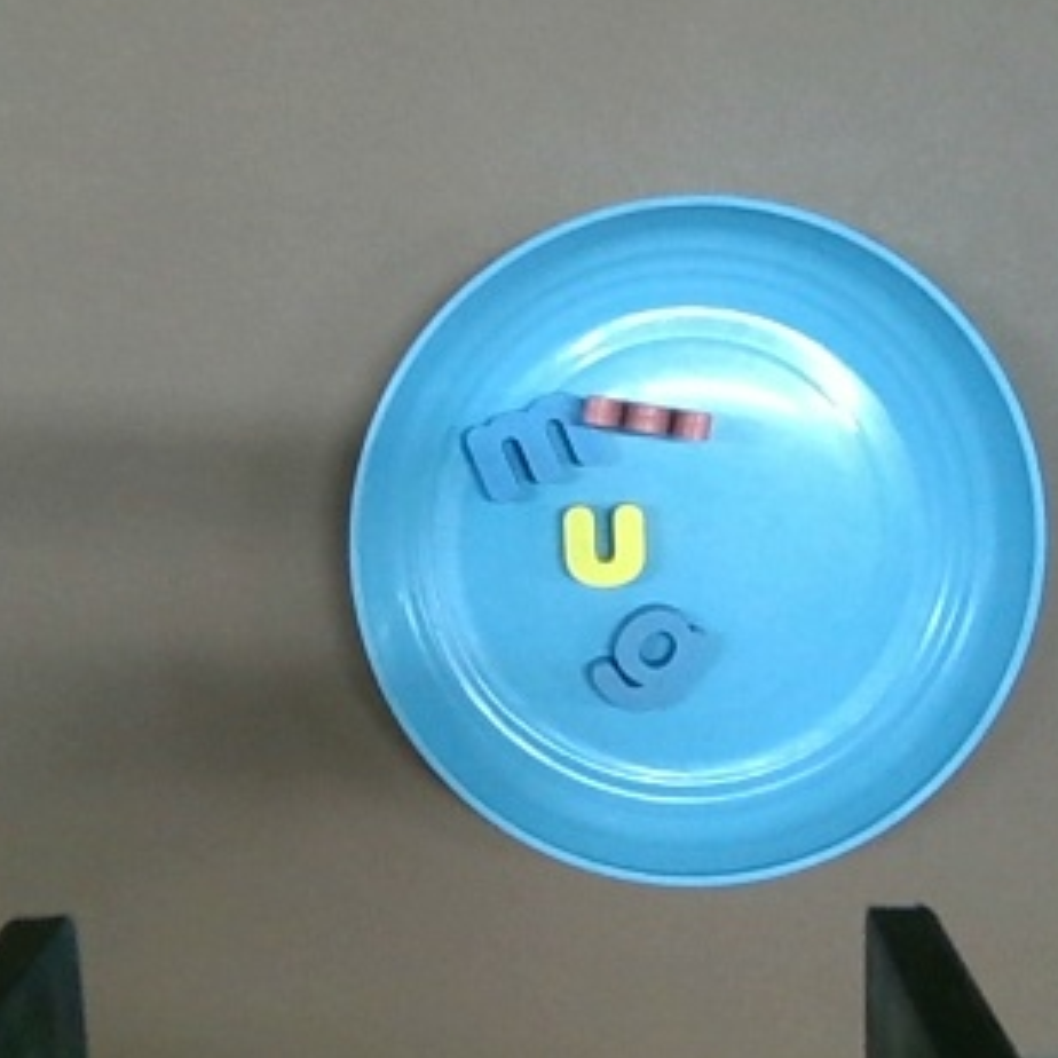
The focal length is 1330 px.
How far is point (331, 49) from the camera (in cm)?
38.9
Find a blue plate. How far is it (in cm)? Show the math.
Pixel: (729, 712)
Edges: (352, 541), (1045, 541)
Size in the image = 1045 - 352 = 693 px
Physical size ≈ 19.7 cm
Distance from the camera = focal length · physical size / size in the image = 1330 · 19.7 / 693 = 37.8 cm
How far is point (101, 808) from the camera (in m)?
0.404
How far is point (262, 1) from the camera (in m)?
0.388
